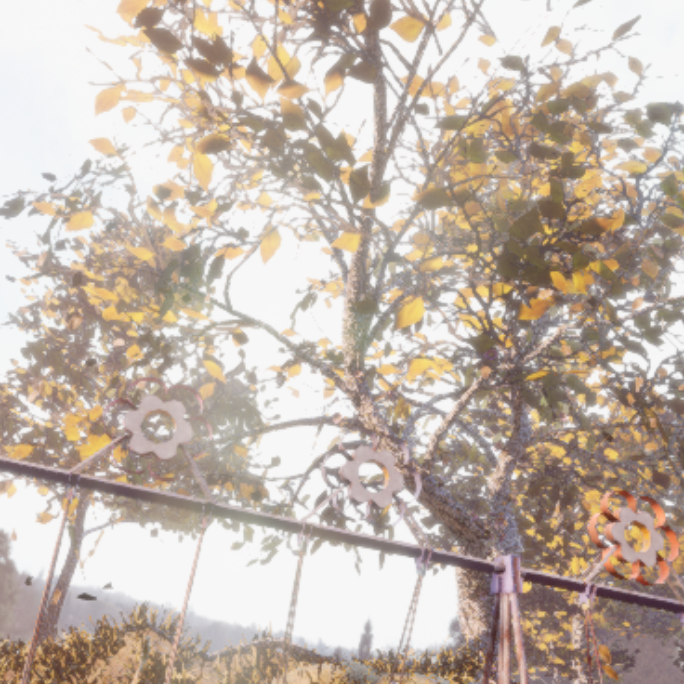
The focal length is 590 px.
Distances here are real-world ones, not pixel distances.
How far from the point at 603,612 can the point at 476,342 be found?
37.5 meters

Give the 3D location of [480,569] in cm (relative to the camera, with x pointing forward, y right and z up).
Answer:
(674, 155, -263)

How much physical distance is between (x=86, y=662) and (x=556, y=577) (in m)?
16.5

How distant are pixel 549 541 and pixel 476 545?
22.0 meters

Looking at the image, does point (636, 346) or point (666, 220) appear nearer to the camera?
point (666, 220)

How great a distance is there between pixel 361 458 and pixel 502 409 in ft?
169

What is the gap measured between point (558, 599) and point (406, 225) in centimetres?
3787

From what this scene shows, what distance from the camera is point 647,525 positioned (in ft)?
25.6

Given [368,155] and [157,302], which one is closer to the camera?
[368,155]

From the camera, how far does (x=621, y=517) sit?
771cm

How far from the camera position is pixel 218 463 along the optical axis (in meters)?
41.7

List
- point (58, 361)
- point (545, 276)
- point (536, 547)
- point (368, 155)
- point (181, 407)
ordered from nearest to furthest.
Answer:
point (181, 407) < point (545, 276) < point (368, 155) < point (58, 361) < point (536, 547)

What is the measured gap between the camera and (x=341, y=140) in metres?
17.7

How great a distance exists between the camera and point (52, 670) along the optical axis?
1627cm

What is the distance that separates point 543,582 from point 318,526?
277 centimetres

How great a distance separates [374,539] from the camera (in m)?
6.43

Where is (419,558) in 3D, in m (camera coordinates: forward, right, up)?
(6.58, 0.85, -2.47)

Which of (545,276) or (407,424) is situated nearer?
(545,276)

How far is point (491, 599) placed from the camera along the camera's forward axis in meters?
23.2

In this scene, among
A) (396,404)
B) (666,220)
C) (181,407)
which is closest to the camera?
(181,407)

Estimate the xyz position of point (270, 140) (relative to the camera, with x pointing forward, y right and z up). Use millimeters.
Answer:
(18737, -2283, 5819)

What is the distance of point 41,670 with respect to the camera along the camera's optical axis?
16.7 m

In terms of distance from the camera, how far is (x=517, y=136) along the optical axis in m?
17.5
